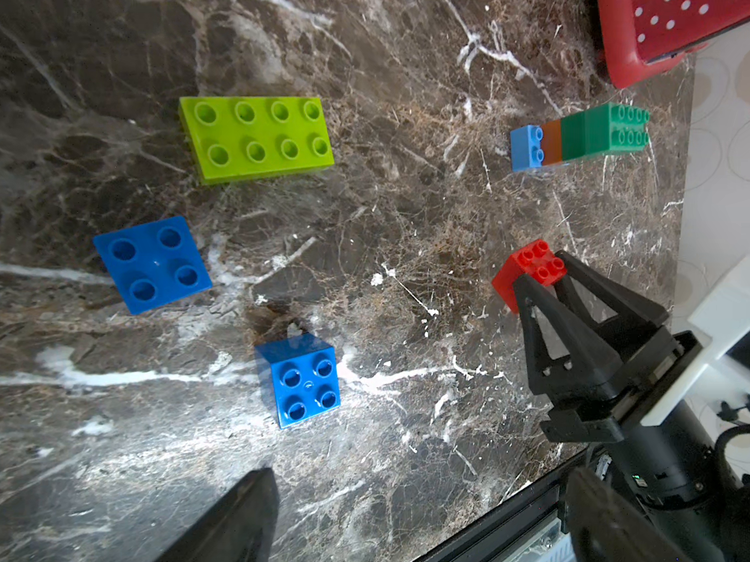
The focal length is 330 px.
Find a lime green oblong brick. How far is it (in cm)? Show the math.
Position in the image: (255, 138)
Endpoints: (190, 141), (325, 124)
Size in the image = √((325 − 190)² + (141 − 124)²) = 136 px
True size ≈ 6.4 cm
Depth = focal length × true size / size in the image = 330 × 6.4 / 136 = 15.5 cm
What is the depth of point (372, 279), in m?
0.227
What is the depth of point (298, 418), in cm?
16.2
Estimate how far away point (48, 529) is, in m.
0.143
